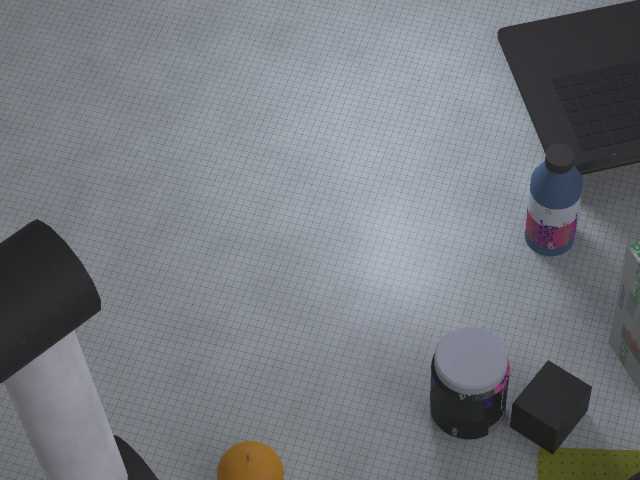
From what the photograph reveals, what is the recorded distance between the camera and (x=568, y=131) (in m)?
1.901

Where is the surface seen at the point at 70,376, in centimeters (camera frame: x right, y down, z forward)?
(-19.1, 10.5, 127.8)

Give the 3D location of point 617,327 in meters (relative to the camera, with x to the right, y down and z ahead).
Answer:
(0.304, 0.090, 1.708)

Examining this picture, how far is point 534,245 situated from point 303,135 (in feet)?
0.999

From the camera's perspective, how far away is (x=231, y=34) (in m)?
2.023

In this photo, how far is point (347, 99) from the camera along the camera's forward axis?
195.6cm

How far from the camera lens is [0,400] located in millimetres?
1733

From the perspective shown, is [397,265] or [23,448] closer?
[23,448]

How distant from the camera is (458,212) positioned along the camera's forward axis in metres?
1.854

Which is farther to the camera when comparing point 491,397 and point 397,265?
point 397,265

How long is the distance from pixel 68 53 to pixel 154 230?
0.962 feet

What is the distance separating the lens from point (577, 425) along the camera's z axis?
1692 mm

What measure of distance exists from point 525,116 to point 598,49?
0.129 meters

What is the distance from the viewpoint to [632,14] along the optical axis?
2004 millimetres

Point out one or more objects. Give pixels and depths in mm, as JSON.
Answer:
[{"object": "jar", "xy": [469, 383], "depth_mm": 1607}]

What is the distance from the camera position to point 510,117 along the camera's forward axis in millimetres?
1932

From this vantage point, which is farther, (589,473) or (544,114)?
(544,114)

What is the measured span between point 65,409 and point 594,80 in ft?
2.912
